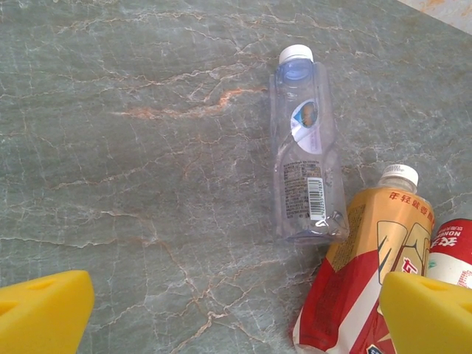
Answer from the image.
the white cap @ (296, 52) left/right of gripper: right
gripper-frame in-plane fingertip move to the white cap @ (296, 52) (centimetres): 5 right, 6 up
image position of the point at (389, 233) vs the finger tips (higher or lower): higher
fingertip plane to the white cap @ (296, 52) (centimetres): 22
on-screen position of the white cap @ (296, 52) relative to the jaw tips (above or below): above
